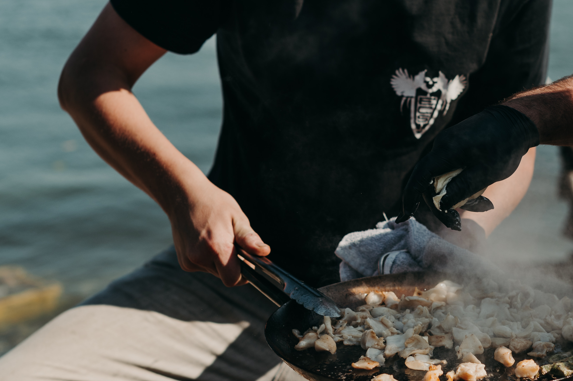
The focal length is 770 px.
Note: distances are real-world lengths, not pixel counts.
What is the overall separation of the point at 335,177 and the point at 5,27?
11224mm

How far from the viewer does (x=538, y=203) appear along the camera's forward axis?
5.52 metres

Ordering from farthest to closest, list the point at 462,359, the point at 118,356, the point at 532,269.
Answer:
the point at 532,269 → the point at 118,356 → the point at 462,359

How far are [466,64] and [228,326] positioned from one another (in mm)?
1245

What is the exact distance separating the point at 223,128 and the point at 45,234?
5.18 meters

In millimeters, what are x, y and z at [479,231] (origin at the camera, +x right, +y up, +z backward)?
(687, -146, -2705)

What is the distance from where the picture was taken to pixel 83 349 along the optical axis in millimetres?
2534

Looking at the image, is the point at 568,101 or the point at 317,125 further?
the point at 317,125

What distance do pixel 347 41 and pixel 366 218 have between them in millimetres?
626

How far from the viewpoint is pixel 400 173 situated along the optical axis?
275 cm

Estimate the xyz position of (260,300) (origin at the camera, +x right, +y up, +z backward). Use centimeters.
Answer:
(-9, -40, -278)

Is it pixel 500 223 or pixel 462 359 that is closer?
pixel 462 359

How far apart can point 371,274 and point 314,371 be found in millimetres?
650

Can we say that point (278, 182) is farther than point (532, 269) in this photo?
No

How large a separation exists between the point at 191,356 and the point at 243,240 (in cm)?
58

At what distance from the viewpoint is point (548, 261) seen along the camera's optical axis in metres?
5.57

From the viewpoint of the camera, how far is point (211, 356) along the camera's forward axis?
8.83 ft

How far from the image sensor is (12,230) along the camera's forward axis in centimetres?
777

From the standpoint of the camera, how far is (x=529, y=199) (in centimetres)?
555

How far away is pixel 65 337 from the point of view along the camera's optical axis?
101 inches

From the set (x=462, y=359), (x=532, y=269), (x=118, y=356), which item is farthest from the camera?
(x=532, y=269)

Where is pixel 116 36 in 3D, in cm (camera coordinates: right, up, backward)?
(-59, 54, -273)

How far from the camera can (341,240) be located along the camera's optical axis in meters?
2.65
